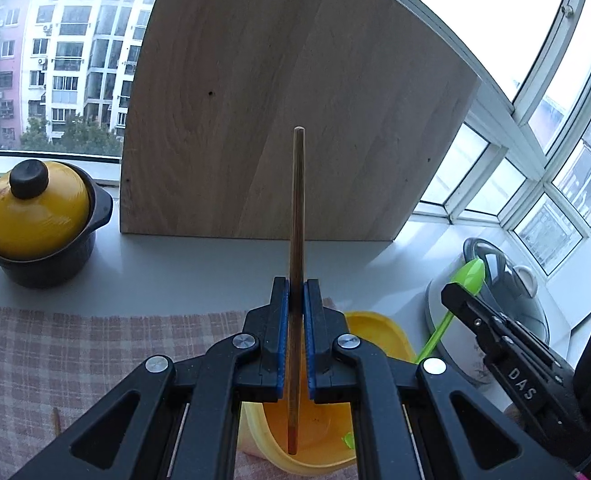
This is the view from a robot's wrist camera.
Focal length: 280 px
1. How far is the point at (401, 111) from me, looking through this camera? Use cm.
37.8 cm
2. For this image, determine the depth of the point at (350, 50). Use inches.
11.1 in
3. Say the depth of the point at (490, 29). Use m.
0.404 m
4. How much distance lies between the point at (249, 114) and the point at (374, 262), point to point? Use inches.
14.5 in
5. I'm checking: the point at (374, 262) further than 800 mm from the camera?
No
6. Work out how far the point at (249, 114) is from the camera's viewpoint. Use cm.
30.0 cm
